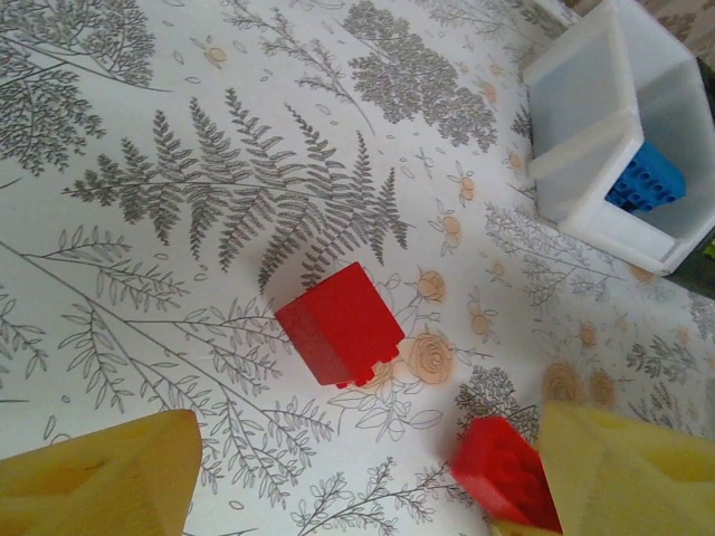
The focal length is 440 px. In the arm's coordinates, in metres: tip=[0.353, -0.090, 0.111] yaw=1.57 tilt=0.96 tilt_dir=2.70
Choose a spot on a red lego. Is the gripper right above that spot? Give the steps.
Red lego: pixel (341, 326)
Spot straight below the gripper: (242, 435)
Offset right in the image ≈ 0.026 m
Offset up in the image ≈ 0.039 m
Image right, in the arm's axes = (cos(yaw), sin(yaw)) = (cos(1.57), sin(1.57)) = (0.001, 1.000)
Image up, in the arm's axes = (-sin(yaw), cos(yaw)) = (-1.000, 0.001)
Move = offset right * image right + offset up * image up = 0.026 * (0.001, 1.000) + 0.039 * (-1.000, 0.001) = (-0.039, 0.026) m
Target = tip + move = (0.353, -0.090) + (-0.039, 0.026) = (0.314, -0.064) m
Distance to move = sqrt((-0.039)^2 + 0.026^2) = 0.047 m
Lined up (within 0.02 m)? 0.047 >= 0.02, so no
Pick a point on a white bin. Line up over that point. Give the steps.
White bin: pixel (617, 80)
Spot straight below the gripper: (242, 435)
Offset right in the image ≈ 0.193 m
Offset up in the image ≈ 0.205 m
Image right, in the arm's axes = (cos(yaw), sin(yaw)) = (cos(1.57), sin(1.57)) = (0.001, 1.000)
Image up, in the arm's axes = (-sin(yaw), cos(yaw)) = (-1.000, 0.001)
Move = offset right * image right + offset up * image up = 0.193 * (0.001, 1.000) + 0.205 * (-1.000, 0.001) = (-0.205, 0.193) m
Target = tip + move = (0.353, -0.090) + (-0.205, 0.193) = (0.148, 0.103) m
Distance to move = sqrt((-0.205)^2 + 0.193^2) = 0.282 m
Lined up before moving (within 0.02 m)? 0.282 >= 0.02, so no
